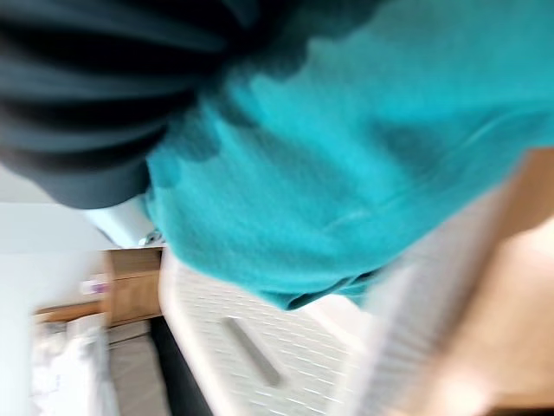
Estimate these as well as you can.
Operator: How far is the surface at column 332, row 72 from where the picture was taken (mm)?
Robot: 90
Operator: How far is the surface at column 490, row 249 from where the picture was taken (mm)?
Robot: 190
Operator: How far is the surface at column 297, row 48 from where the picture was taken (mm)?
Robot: 91
